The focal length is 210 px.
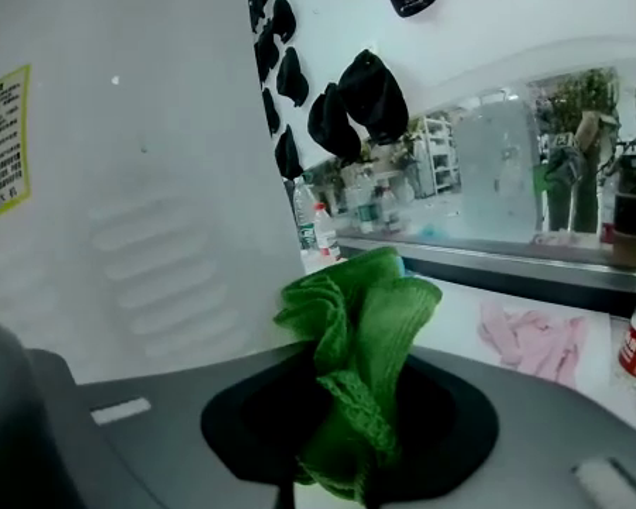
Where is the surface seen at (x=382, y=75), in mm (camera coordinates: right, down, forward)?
(129, -389, 356)

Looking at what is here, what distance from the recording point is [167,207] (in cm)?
8.8

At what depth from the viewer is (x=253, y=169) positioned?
104 millimetres

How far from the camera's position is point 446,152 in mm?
420

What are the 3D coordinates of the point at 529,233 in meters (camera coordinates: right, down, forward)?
(0.460, -0.037, 0.330)

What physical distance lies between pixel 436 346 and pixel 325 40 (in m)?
0.89

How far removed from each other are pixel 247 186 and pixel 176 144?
4.0 centimetres

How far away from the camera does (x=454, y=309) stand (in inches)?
12.75

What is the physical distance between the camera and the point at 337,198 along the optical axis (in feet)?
2.86

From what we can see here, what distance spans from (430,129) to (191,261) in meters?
0.55

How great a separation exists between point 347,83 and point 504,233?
520 millimetres

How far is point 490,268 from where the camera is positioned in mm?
327

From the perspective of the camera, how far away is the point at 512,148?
11.38 inches

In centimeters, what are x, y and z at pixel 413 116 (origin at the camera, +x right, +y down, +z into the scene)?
(21.4, -31.9, 39.8)

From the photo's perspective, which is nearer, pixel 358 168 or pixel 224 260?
pixel 224 260

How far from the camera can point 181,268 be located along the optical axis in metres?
0.10

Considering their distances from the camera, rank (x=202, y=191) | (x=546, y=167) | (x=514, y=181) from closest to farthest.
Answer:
(x=202, y=191)
(x=546, y=167)
(x=514, y=181)

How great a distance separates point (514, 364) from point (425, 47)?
1.927ft

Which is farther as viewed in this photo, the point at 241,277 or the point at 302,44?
the point at 302,44

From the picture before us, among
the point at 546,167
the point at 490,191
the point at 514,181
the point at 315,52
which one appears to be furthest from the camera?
the point at 315,52

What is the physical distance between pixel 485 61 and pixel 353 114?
0.33 metres

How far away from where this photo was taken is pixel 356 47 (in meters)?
0.43

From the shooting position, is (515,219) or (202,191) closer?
(202,191)
